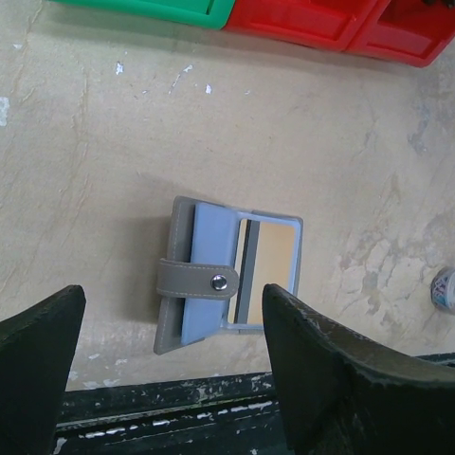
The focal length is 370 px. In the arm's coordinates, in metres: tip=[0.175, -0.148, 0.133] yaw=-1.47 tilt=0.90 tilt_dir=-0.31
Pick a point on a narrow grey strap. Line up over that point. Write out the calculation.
Narrow grey strap: at (182, 280)
Going straight down, the gripper lands at: (99, 262)
Offset right in the image ≈ 0.035 m
Offset up in the image ≈ -0.007 m
Image right, in the arm's axes = (cos(yaw), sin(yaw)) = (cos(-1.47), sin(-1.47)) = (0.101, -0.995)
Image up, in the arm's axes = (-sin(yaw), cos(yaw)) = (0.995, 0.101)
Move = offset right * image right + offset up * image up = 0.035 * (0.101, -0.995) + (-0.007) * (0.995, 0.101) = (-0.003, -0.036) m
New position = tip + move = (0.175, -0.148) + (-0.003, -0.036) = (0.172, -0.184) m
Distance to move = sqrt((-0.003)^2 + (-0.036)^2) = 0.036 m
Lined up to begin with (within 0.02 m)? 0.036 >= 0.02, so no
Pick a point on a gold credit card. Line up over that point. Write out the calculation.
Gold credit card: at (266, 244)
Going straight down, the gripper lands at: (99, 262)
Offset right in the image ≈ 0.137 m
Offset up in the image ≈ 0.010 m
Image right, in the arm's axes = (cos(yaw), sin(yaw)) = (cos(-1.47), sin(-1.47)) = (0.101, -0.995)
Image up, in the arm's axes = (-sin(yaw), cos(yaw)) = (0.995, 0.101)
Move = offset right * image right + offset up * image up = 0.137 * (0.101, -0.995) + 0.010 * (0.995, 0.101) = (0.024, -0.135) m
New position = tip + move = (0.175, -0.148) + (0.024, -0.135) = (0.199, -0.283) m
Distance to move = sqrt(0.024^2 + (-0.135)^2) = 0.137 m
Lined up to begin with (within 0.02 m)? 0.137 >= 0.02, so no
